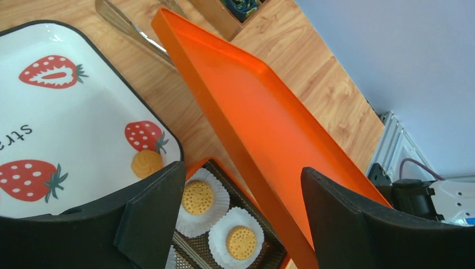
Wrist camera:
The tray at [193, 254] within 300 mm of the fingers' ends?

Yep.

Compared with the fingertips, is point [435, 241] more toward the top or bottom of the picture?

Bottom.

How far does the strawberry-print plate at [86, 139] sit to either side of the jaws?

201 mm left.

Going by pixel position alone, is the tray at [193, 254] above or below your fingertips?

Below.

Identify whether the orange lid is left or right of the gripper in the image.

Right.

